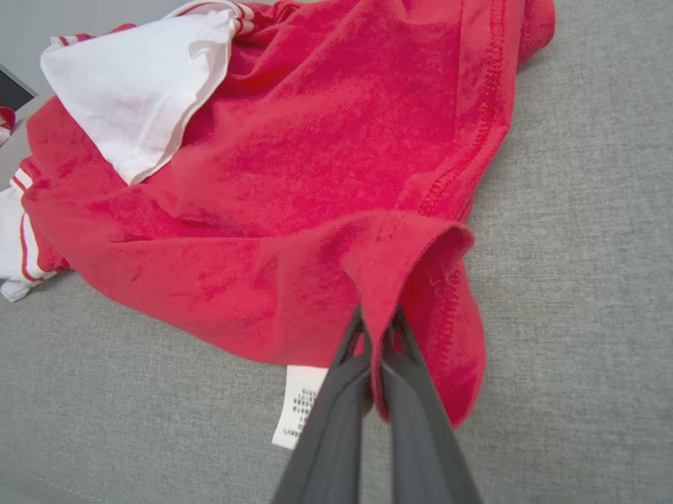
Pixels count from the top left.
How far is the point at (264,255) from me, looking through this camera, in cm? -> About 14.0cm
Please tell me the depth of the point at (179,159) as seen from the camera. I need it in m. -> About 0.191m
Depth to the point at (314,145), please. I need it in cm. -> About 15.5cm
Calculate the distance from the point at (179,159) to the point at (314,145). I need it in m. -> About 0.081m
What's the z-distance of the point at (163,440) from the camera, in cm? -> About 15.0cm
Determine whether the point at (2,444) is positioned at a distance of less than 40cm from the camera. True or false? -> True
